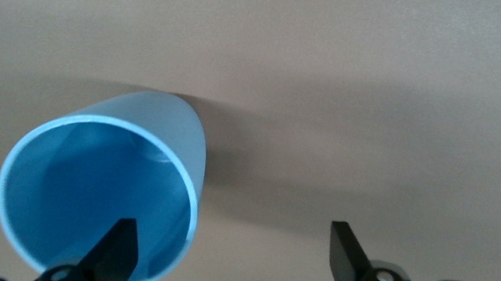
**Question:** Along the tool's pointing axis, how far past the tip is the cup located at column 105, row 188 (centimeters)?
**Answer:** Roughly 2.9 cm ahead of the tips.

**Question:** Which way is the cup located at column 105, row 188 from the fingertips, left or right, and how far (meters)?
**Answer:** Close to 0.077 m left.

